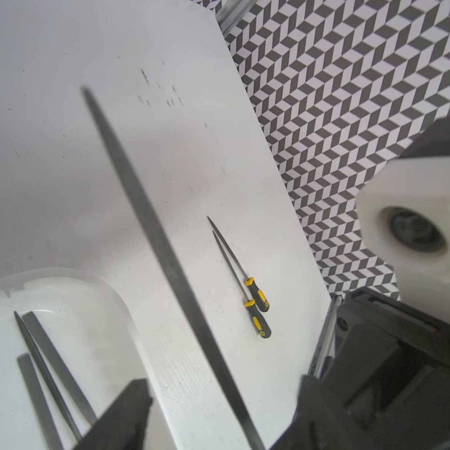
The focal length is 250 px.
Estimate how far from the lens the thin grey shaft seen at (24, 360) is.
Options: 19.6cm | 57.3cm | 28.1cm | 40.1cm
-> 19.6cm
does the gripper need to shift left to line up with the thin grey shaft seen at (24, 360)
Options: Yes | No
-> Yes
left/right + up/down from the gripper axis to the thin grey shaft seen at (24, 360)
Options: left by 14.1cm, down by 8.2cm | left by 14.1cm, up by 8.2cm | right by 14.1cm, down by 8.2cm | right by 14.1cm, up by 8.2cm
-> left by 14.1cm, down by 8.2cm
